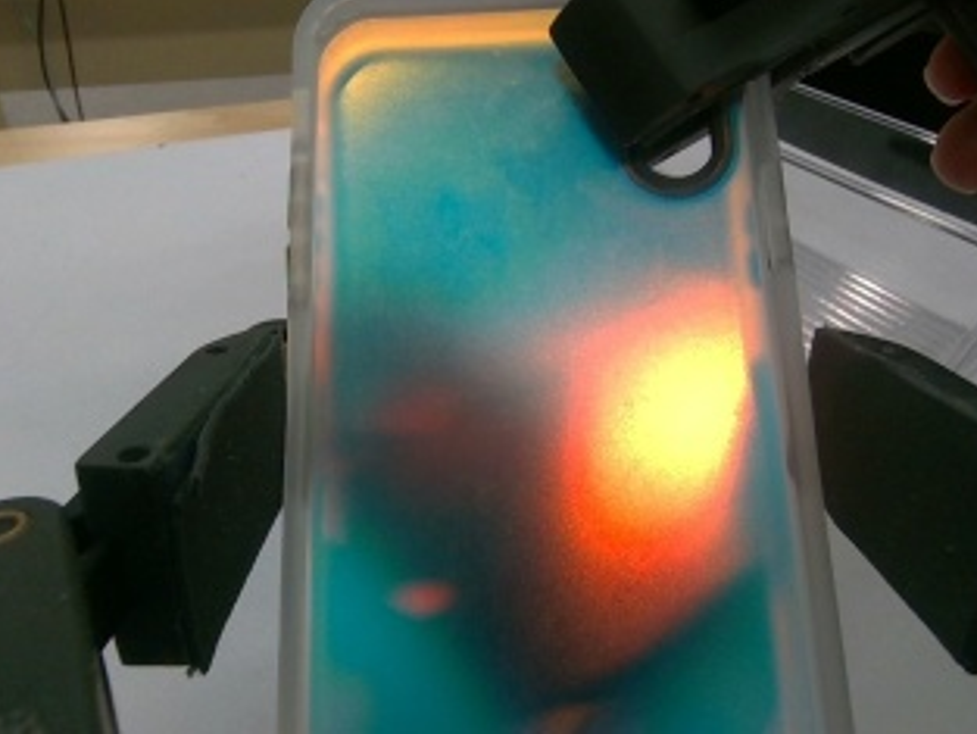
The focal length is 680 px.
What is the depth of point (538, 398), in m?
0.087
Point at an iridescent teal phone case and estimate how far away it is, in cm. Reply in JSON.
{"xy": [560, 570], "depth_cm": 8.2}
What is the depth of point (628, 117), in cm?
9.1
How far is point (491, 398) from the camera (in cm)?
8.7
